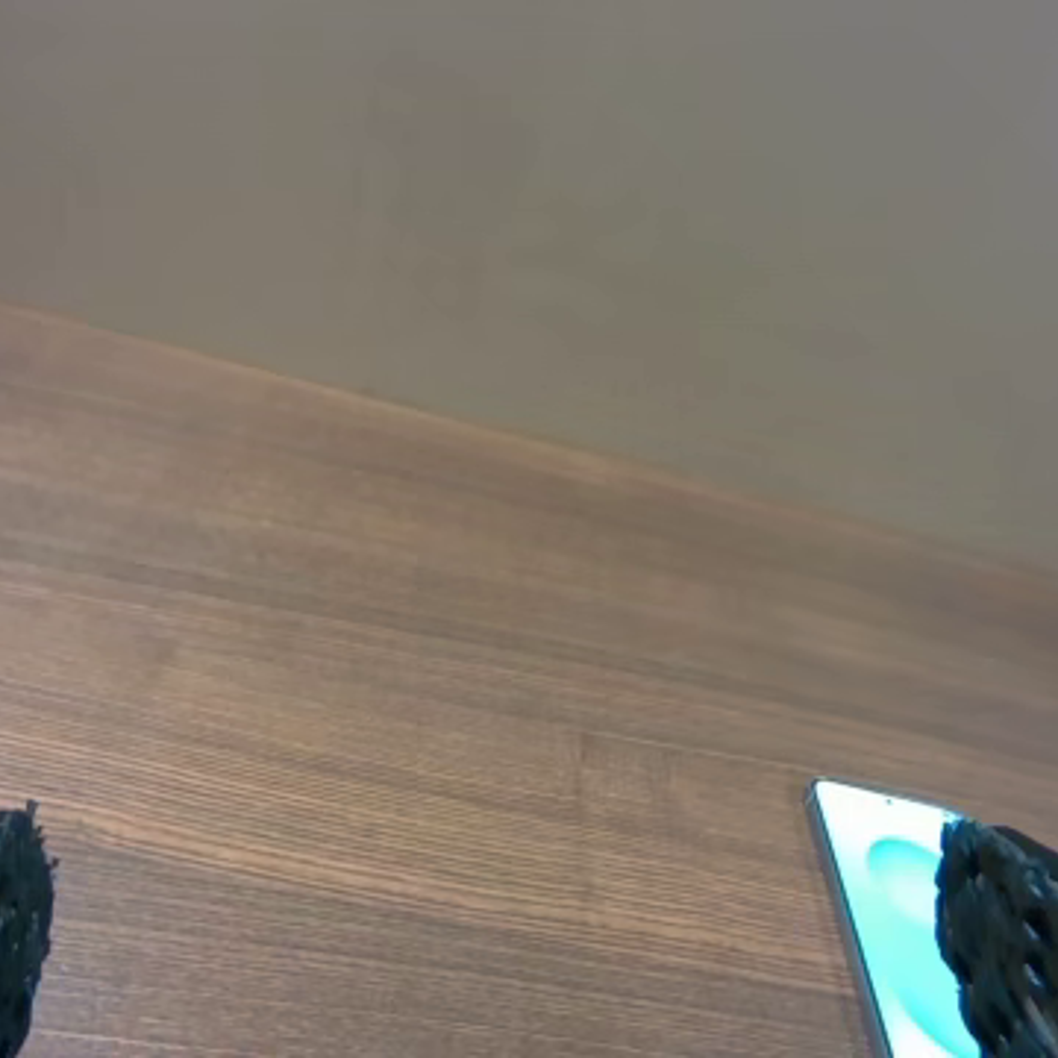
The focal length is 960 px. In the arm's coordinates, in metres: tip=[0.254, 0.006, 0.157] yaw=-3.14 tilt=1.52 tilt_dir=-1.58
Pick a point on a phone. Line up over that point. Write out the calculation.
Phone: pixel (880, 827)
Going straight down, the gripper lands: below the picture
Gap right in the picture ~ 0.199 m
Gap up in the picture ~ 0.209 m
Picture right, in the arm's axes = (cos(yaw), sin(yaw)) = (cos(-3.14), sin(-3.14)) = (-1.000, -0.002)
Picture up, in the arm's axes = (-sin(yaw), cos(yaw)) = (0.002, -1.000)
Move = gap right * picture right + gap up * picture up = 0.199 * (-1.000, -0.002) + 0.209 * (0.002, -1.000) = (-0.199, -0.209) m
Target = tip + move = (0.254, 0.006) + (-0.199, -0.209) = (0.055, -0.203) m
Length of the move = sqrt((-0.199)**2 + (-0.209)**2) = 0.289 m
Lined up before moving (within 0.02 m)? 0.289 >= 0.02, so no
